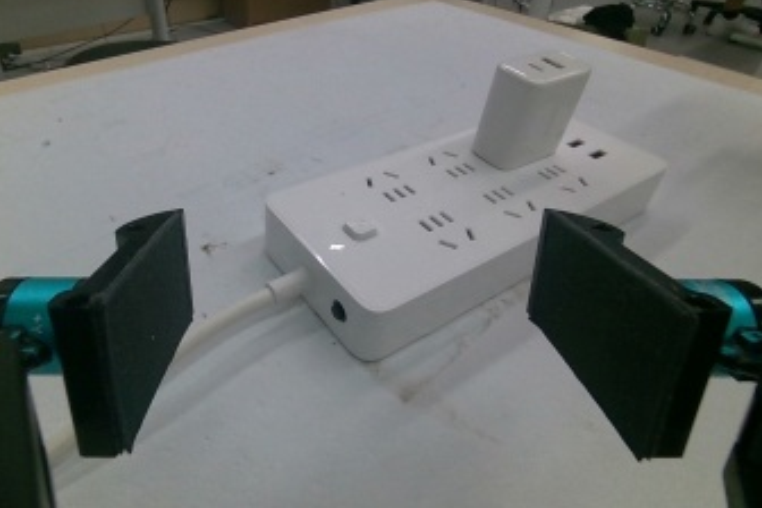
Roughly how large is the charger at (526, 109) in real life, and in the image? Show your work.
True span ≈ 6.2 cm
Edges: (500, 170), (551, 54)
Span in pixels = √((551 - 500)² + (170 - 54)²) = 127 px
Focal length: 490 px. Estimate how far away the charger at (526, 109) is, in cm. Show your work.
Depth = focal length · true span / span in pixels = 490 · 6.2 / 127 = 23.9 cm
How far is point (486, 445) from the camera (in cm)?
17.1
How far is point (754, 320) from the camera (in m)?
0.071
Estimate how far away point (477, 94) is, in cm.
40.7
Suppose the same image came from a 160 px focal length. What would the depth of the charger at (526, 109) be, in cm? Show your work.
Depth = focal length · true span / span in pixels = 160 · 6.2 / 127 = 7.8 cm
